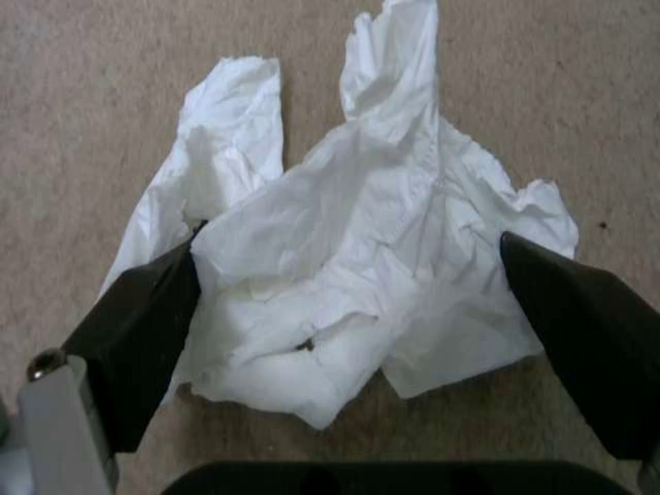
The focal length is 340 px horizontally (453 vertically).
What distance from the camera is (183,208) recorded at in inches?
4.65

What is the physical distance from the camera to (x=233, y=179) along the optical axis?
126mm

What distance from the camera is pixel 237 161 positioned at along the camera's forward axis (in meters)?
0.13

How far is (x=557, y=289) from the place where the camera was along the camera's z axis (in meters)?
0.09

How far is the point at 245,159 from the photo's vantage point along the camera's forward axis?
128mm

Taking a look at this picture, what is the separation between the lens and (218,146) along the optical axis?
129 millimetres

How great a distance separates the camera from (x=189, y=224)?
119mm
